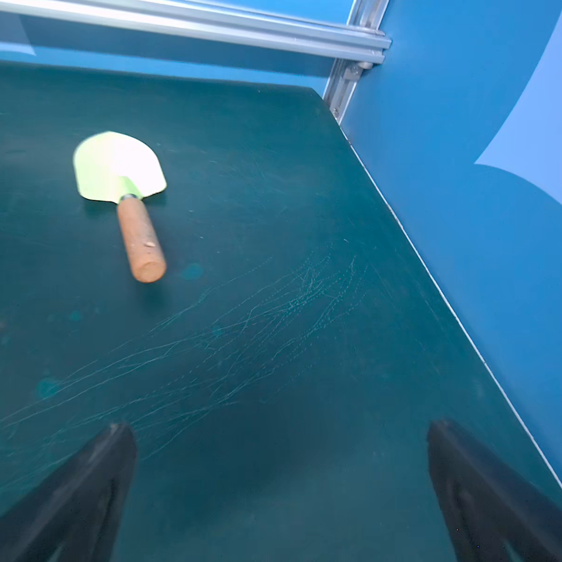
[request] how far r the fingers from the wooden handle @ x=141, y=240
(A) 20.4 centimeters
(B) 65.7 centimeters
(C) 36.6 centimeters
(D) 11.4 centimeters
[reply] (A)
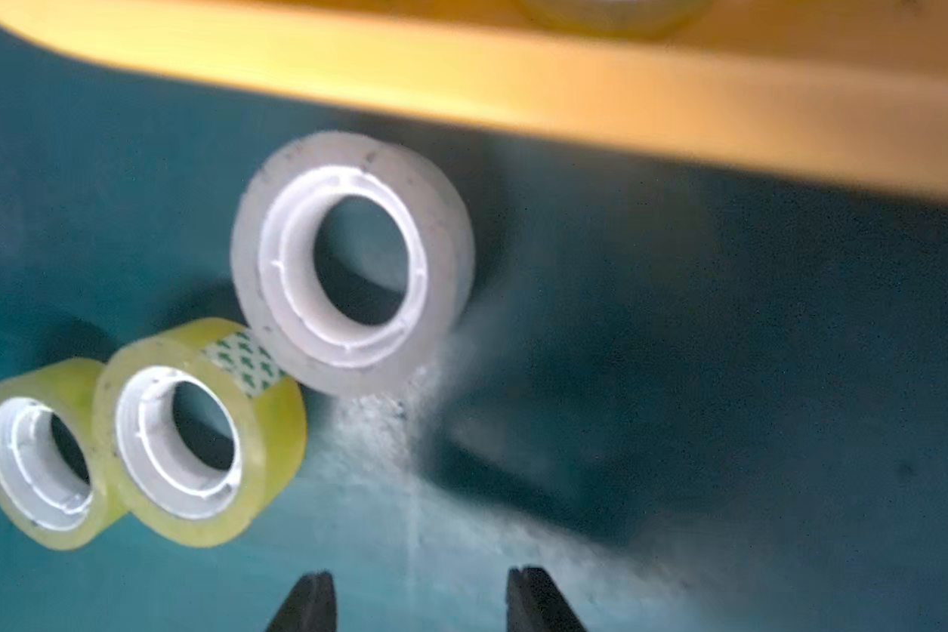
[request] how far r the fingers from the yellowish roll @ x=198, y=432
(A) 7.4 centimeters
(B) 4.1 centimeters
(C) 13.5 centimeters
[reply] (A)
